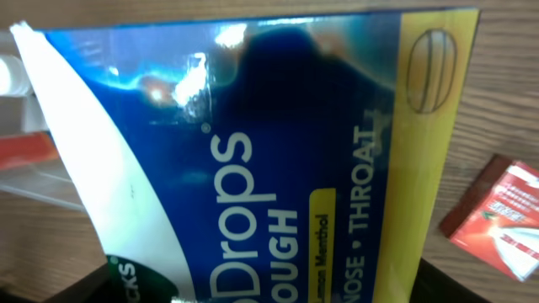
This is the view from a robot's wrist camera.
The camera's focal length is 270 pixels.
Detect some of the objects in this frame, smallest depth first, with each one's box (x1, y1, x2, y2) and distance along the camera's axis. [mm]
- small red box: [440, 156, 539, 281]; 229 mm
- red object: [0, 133, 59, 170]; 236 mm
- clear plastic container: [0, 31, 84, 211]; 350 mm

